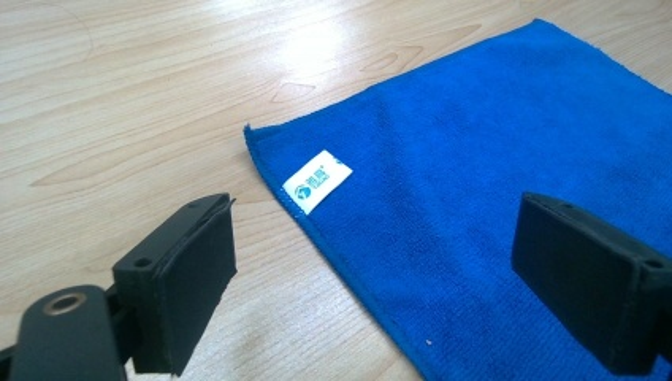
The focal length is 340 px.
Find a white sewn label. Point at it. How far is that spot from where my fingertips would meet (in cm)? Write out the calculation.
Where the fingertips would meet: at (367, 210), depth ≈ 11.2 cm
White sewn label: at (325, 172), depth ≈ 18.4 cm
Forward = object depth − fingertip depth = 18.4 − 11.2 = 7.2 cm
Right of the fingertips ≈ -1.6 cm
Down from the fingertips ≈ -1.6 cm
Straight-line distance = √(forward² + right² + down²) = √(7.2² + (-1.6)² + (-1.6)²) = 7.5 cm
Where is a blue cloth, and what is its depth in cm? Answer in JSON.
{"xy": [523, 115], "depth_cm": 23.0}
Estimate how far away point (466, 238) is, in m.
0.171
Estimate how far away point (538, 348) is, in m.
0.146
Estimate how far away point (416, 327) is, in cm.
14.5
